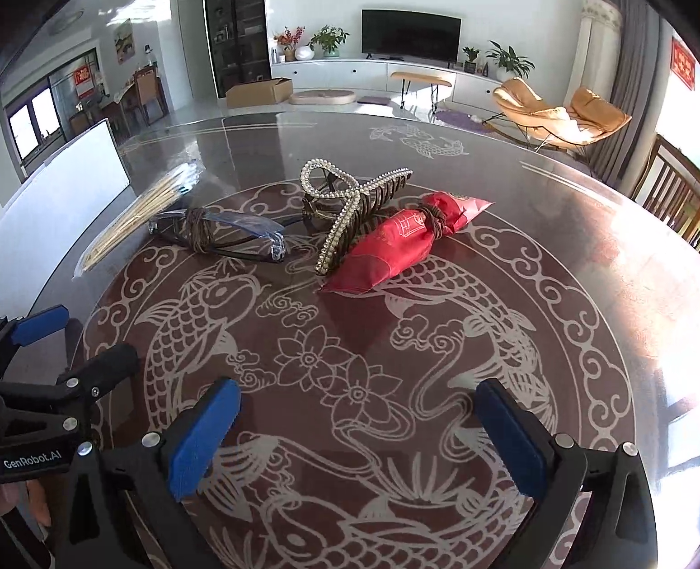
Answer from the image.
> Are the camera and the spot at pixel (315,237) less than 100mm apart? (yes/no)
No.
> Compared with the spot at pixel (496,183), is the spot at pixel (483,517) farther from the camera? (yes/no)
No.
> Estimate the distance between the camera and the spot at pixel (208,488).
About 83mm.
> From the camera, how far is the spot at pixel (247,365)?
About 121mm.
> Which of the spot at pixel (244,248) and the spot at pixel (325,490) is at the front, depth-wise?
The spot at pixel (325,490).
